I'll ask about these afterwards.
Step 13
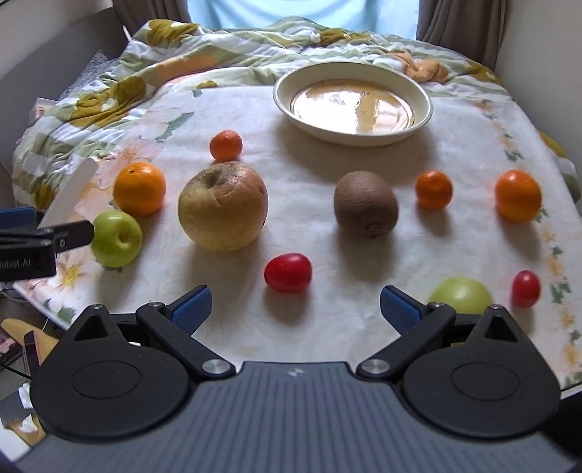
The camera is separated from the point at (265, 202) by 202 mm.
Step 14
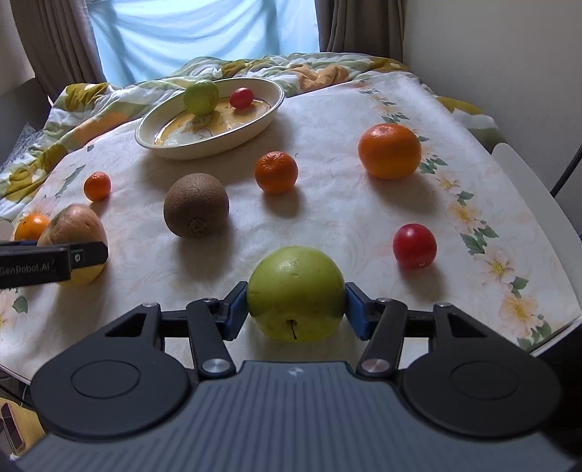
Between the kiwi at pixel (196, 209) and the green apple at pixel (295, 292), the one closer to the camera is the green apple.
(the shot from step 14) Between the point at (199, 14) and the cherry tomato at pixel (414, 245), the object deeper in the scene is the point at (199, 14).
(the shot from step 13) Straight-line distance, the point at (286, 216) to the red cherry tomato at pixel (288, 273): 66 mm.
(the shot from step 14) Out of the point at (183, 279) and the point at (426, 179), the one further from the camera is the point at (426, 179).
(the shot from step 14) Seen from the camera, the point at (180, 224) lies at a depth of 188 mm.
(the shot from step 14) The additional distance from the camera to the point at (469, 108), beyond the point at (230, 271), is 306 mm.
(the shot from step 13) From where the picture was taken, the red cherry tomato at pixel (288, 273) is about 185 mm away.
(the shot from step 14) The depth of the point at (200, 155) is 266 mm.
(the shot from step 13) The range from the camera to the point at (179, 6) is 1023 mm.
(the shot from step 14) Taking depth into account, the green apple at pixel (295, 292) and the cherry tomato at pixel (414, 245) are 94 mm apart.
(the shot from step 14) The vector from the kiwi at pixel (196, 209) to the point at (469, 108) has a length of 620 mm.
